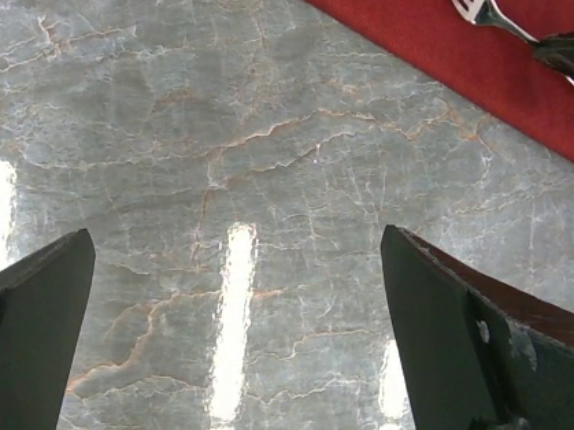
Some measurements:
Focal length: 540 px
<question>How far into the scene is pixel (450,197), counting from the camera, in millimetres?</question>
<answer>372 mm</answer>
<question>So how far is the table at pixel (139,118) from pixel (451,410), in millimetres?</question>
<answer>233 mm</answer>
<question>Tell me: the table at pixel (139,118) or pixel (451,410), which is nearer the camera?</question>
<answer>pixel (451,410)</answer>
